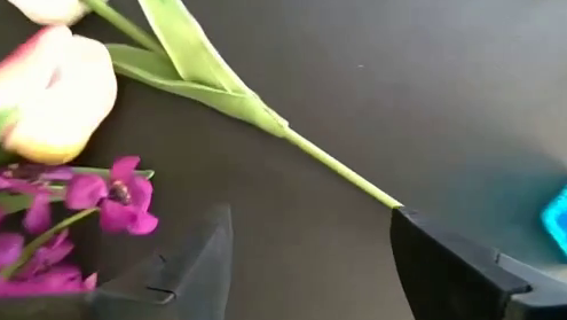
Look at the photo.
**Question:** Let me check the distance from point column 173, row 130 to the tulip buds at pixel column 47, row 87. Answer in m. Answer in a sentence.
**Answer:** As the crow flies, point column 173, row 130 to the tulip buds at pixel column 47, row 87 is 0.050m.

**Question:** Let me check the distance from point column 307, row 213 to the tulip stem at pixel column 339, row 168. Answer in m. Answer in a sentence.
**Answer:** As the crow flies, point column 307, row 213 to the tulip stem at pixel column 339, row 168 is 0.027m.

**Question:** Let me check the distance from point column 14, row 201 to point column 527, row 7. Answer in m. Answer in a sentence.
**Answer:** As the crow flies, point column 14, row 201 to point column 527, row 7 is 0.272m.

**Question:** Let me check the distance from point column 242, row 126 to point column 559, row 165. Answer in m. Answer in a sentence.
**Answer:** As the crow flies, point column 242, row 126 to point column 559, row 165 is 0.187m.

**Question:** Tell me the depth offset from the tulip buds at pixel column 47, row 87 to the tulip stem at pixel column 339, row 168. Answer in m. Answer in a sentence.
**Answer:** How much farther the tulip stem at pixel column 339, row 168 is than the tulip buds at pixel column 47, row 87 from the camera: 0.047m.

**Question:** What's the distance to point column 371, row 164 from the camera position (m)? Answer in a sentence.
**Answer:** The distance between the camera and point column 371, row 164 comes out to 0.187m.

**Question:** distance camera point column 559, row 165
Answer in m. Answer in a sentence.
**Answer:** Point column 559, row 165 appears at a camera distance of 0.214m.

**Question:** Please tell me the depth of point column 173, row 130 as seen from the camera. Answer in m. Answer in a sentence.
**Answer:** In camera coordinates, point column 173, row 130 has a depth of 0.166m.

